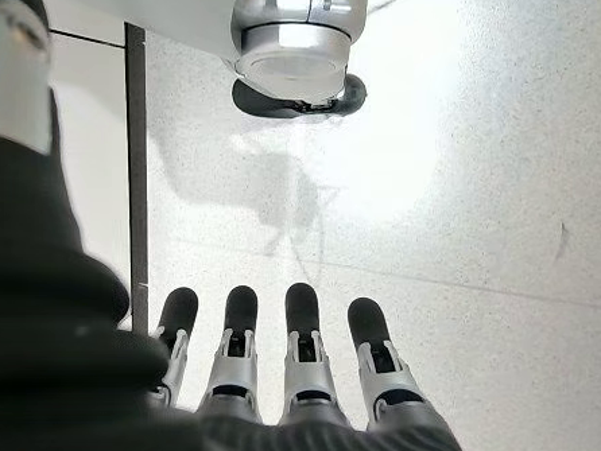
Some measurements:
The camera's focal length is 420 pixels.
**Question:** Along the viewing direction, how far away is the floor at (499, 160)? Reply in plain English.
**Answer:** From where the picture was taken, the floor at (499, 160) is about 0.630 m away.

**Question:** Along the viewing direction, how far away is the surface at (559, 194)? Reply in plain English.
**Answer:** From where the picture was taken, the surface at (559, 194) is about 0.640 m away.

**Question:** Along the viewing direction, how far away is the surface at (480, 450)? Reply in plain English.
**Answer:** From where the picture was taken, the surface at (480, 450) is about 0.782 m away.

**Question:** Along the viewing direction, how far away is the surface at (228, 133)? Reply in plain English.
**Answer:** From where the picture was taken, the surface at (228, 133) is about 0.648 m away.

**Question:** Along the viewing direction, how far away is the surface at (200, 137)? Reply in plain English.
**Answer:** From where the picture was taken, the surface at (200, 137) is about 0.654 m away.

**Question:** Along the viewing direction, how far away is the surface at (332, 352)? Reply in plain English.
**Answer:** From where the picture was taken, the surface at (332, 352) is about 0.756 m away.

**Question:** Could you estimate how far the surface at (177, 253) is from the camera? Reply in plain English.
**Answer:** The distance from the camera to the surface at (177, 253) is 0.723 m.

